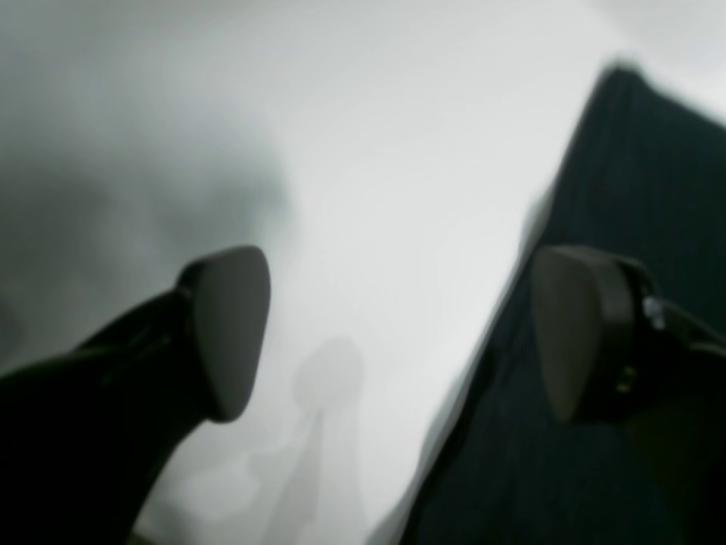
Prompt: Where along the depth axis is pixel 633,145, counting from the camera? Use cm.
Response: About 24.6 cm.

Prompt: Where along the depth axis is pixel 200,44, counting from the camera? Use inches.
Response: About 10.1 in.

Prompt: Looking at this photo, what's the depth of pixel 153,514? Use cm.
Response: About 21.1 cm.

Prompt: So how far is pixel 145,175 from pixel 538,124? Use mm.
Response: About 235 mm.

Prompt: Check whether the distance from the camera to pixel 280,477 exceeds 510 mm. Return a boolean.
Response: False

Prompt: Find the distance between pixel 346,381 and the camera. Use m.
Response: About 0.221 m.

